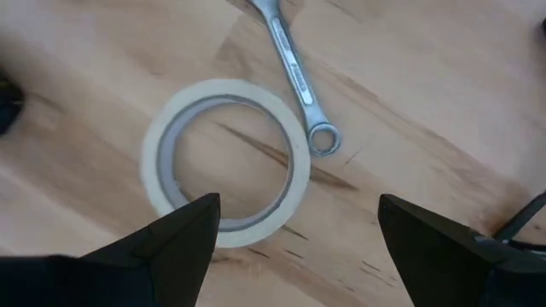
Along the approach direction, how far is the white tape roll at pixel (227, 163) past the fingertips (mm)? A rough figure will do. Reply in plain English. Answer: It's 69 millimeters.
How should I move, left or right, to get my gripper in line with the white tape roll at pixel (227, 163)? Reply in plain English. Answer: left
